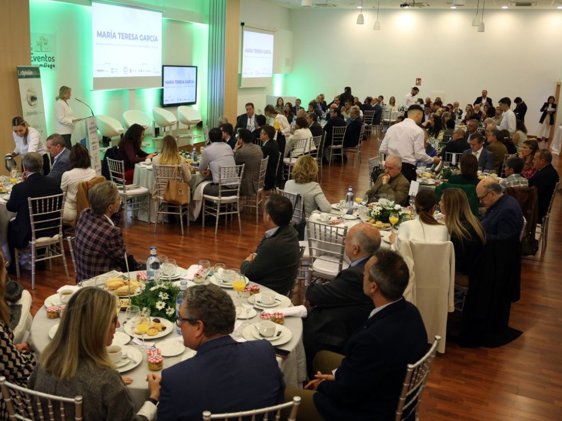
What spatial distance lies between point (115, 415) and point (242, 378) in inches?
20.2

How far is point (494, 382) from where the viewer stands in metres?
4.23

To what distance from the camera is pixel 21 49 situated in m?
8.36

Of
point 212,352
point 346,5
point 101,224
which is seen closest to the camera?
point 212,352

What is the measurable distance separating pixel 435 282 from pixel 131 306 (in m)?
2.39

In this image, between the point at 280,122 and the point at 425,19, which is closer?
the point at 280,122

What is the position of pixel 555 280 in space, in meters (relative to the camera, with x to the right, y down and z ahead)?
(3.11, 0.79, 6.44)

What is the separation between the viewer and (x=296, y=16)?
21.4 meters

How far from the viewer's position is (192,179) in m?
7.51

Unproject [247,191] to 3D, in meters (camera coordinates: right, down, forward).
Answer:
(-0.50, -0.28, 7.90)

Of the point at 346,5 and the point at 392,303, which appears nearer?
the point at 392,303

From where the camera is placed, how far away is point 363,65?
822 inches

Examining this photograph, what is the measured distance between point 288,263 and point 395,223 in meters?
1.70

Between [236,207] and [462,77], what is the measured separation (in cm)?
1436

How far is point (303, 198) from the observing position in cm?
572

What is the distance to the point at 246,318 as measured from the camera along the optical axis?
10.1ft

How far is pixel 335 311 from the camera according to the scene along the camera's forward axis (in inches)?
132

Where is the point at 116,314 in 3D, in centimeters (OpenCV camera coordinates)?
(-68, 43, 219)

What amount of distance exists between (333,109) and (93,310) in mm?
12240

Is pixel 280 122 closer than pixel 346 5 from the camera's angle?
Yes

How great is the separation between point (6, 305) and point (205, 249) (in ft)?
13.6

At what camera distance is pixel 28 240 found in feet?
17.5

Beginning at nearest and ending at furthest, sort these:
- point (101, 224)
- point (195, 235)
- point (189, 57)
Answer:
point (101, 224) < point (195, 235) < point (189, 57)
